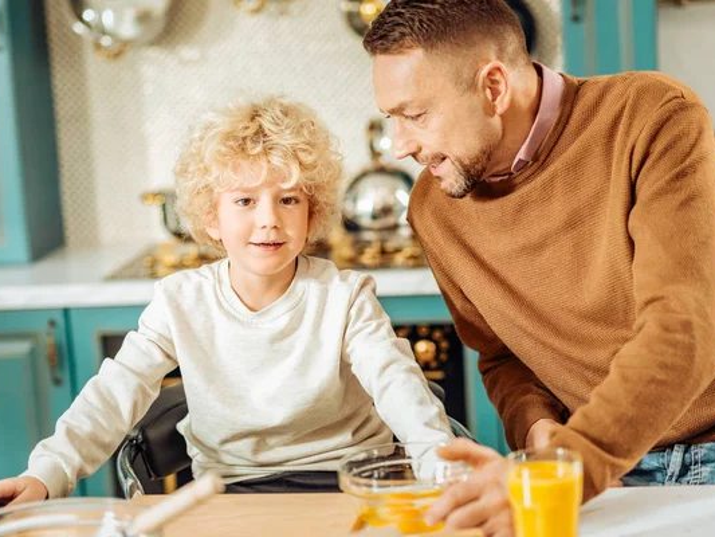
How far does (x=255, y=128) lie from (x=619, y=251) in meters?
0.62

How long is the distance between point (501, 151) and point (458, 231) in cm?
16

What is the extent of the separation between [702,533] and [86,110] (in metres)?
2.52

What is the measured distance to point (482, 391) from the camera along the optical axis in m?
2.66

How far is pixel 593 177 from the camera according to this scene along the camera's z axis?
1641 mm

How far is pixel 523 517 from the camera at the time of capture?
1023 millimetres

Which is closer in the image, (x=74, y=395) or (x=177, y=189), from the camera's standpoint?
(x=177, y=189)

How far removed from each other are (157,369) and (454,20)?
734 mm

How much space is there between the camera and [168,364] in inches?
69.1

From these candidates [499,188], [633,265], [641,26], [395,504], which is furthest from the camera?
[641,26]

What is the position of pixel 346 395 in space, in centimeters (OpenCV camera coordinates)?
(-2, 21, 179)

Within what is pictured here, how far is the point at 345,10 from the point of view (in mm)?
3051

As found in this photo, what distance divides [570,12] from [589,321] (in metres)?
1.27

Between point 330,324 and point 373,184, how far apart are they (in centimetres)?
118

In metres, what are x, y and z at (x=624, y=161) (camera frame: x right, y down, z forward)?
(0.40, -0.16, 1.58)

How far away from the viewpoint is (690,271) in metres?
1.37

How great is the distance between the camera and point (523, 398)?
5.80ft

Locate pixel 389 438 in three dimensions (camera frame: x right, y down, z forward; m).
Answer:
(0.06, 0.29, 1.81)

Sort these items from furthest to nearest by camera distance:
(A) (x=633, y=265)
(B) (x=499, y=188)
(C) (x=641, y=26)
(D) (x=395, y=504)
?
(C) (x=641, y=26), (B) (x=499, y=188), (A) (x=633, y=265), (D) (x=395, y=504)

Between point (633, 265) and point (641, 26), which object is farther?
point (641, 26)

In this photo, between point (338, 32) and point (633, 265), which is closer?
point (633, 265)

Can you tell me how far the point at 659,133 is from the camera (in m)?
1.56

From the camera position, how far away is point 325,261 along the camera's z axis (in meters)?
1.86
